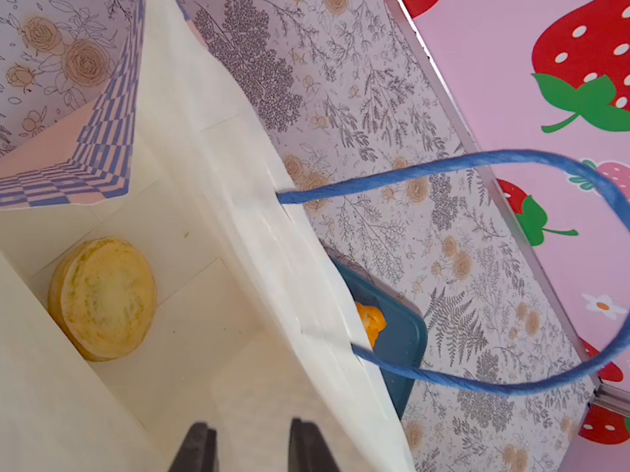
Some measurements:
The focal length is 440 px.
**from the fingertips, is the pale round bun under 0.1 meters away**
No.

